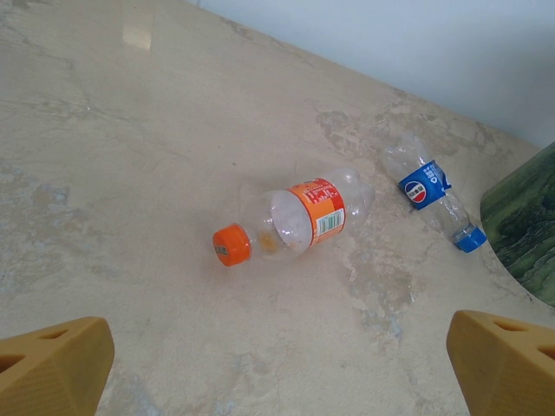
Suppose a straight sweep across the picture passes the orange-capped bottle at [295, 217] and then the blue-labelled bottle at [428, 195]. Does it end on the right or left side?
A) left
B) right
B

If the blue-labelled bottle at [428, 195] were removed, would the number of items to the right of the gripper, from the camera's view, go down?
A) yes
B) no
A

